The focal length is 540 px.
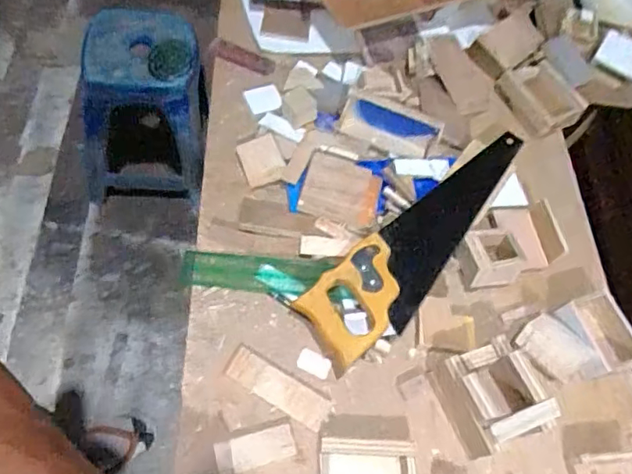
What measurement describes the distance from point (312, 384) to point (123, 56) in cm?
93.6

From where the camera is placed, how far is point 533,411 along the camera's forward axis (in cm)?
57.1

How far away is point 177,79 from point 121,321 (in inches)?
25.15

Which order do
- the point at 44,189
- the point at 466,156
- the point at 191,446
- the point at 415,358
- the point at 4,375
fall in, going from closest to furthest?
the point at 4,375
the point at 191,446
the point at 415,358
the point at 466,156
the point at 44,189

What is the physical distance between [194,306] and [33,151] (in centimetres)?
114.0

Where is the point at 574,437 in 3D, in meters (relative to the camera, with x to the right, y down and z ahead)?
(0.287, 0.225, 0.655)

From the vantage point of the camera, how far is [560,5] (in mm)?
924

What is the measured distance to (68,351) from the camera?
131.6 centimetres

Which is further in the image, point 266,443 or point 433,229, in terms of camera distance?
point 433,229

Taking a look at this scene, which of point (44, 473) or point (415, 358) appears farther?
point (415, 358)

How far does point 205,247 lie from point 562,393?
0.453 metres

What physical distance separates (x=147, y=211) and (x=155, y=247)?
0.110 m

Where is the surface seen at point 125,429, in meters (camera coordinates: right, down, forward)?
(-0.454, 0.458, 1.261)

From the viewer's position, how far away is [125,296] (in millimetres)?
1408

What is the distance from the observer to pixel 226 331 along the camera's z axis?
62.8cm

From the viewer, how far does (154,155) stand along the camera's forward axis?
1.453 m

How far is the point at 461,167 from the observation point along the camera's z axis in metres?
0.745

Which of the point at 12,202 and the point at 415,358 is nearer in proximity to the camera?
the point at 415,358

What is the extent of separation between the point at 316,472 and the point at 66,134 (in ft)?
4.133

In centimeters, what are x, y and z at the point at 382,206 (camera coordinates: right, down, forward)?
(8.4, -4.0, 71.8)

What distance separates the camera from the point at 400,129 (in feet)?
2.442

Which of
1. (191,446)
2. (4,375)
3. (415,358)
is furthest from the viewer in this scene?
(415,358)

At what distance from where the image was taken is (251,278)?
65.4 cm
